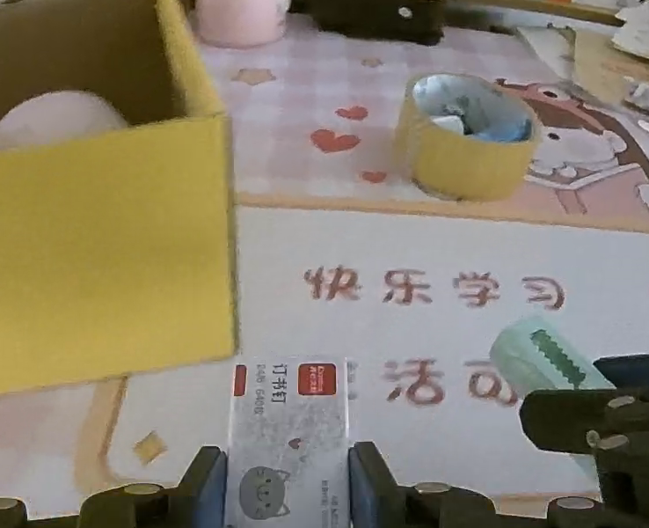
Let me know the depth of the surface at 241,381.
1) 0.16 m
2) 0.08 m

1

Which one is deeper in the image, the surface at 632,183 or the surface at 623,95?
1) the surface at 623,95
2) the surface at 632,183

1

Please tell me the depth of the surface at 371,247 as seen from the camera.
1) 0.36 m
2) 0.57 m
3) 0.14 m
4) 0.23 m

1

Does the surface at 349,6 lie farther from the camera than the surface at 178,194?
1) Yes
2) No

1

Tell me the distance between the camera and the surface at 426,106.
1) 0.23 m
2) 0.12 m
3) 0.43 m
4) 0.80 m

3

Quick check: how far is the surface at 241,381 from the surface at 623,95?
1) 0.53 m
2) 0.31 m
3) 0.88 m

1

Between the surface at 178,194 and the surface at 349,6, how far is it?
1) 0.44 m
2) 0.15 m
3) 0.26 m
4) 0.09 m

1

